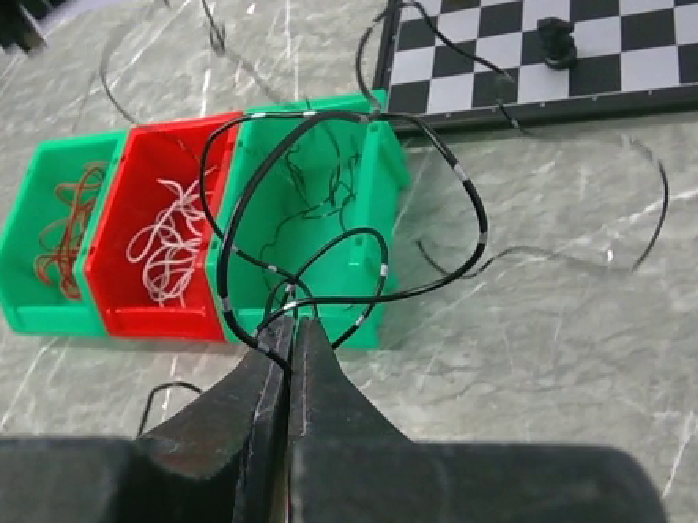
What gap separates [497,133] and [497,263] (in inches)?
4.47

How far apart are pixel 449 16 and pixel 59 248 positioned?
40.9 centimetres

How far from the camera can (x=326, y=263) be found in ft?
1.632

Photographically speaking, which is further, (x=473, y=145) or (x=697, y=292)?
(x=473, y=145)

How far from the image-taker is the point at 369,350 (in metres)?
0.454

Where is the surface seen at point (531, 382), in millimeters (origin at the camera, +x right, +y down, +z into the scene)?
(117, 77, 403)

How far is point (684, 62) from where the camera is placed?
43.7cm

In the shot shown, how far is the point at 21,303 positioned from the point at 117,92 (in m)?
0.290

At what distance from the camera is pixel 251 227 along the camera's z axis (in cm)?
48.2

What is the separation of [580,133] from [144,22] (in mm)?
554

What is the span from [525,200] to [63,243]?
0.409 meters

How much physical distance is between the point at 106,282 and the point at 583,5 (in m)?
0.440

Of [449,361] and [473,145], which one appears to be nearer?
[449,361]

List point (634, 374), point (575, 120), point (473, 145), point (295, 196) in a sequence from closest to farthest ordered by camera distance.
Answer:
point (634, 374)
point (575, 120)
point (473, 145)
point (295, 196)

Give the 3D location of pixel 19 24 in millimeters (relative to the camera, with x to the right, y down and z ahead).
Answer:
(-141, -102, 256)

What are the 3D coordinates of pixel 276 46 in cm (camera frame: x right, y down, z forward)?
(-7.6, -22.4, 64.0)

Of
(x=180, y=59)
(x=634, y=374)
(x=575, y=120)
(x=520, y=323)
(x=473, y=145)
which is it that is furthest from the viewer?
(x=180, y=59)

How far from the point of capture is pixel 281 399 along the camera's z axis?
0.097m

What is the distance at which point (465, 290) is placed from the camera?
1.466 feet

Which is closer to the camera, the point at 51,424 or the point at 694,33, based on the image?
the point at 694,33

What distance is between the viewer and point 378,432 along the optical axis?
0.081 metres

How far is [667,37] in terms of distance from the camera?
45.0 cm

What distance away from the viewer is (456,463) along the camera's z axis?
0.034 meters
